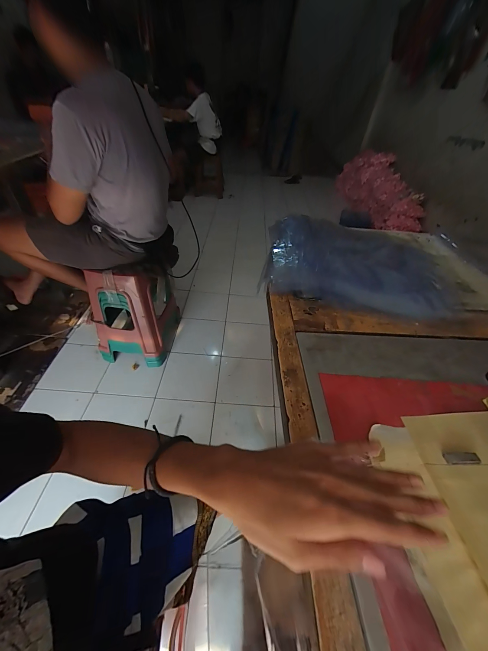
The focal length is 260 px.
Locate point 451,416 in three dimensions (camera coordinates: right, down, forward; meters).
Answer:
(0.267, 0.117, 0.328)

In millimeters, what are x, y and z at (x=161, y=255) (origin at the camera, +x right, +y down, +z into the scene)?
(-368, -314, 1144)

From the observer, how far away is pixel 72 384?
4.454 feet

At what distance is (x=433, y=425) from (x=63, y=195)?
1121 mm

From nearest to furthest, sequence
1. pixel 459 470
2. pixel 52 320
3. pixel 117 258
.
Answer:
pixel 459 470 → pixel 117 258 → pixel 52 320

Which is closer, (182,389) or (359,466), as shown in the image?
(359,466)

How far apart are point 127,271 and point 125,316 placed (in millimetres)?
772

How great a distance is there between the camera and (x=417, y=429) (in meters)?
0.311

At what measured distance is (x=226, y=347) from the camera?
1.554 meters

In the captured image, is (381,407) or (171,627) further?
(171,627)

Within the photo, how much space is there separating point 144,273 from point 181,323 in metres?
0.597

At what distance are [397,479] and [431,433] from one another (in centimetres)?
13.2

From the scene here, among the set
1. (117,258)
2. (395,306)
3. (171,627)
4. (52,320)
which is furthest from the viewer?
(52,320)

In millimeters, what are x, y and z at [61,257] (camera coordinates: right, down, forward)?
(-772, -287, 1078)

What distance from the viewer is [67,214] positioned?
891mm

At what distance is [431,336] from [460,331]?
0.061m

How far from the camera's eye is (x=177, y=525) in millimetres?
469

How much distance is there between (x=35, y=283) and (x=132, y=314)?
629 mm

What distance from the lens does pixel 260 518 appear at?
0.651 feet

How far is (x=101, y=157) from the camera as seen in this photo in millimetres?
785

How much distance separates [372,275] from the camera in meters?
0.516

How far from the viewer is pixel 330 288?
1.588ft

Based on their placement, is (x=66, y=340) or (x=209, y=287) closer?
(x=66, y=340)
